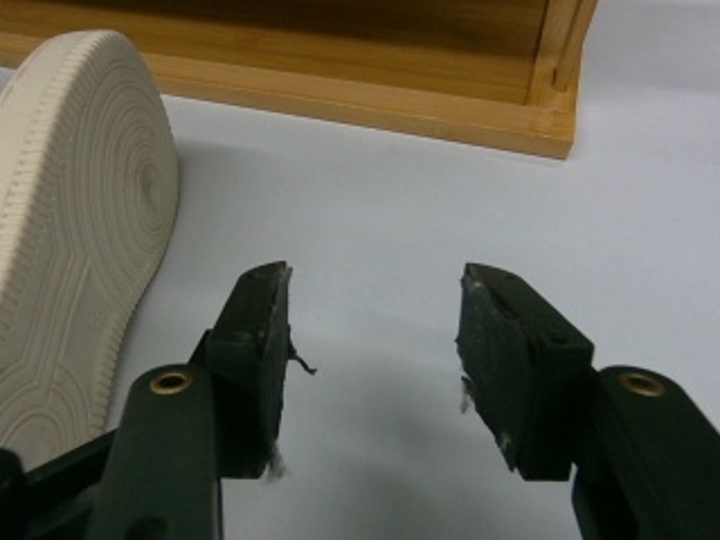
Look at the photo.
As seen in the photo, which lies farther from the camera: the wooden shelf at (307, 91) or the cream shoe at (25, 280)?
The wooden shelf
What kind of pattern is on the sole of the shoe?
It has curved, concentric grooved lines.
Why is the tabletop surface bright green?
It isn't green; it's whitish.
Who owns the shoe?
The photo can't show who owns it.
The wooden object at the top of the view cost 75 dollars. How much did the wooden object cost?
75 dollars.
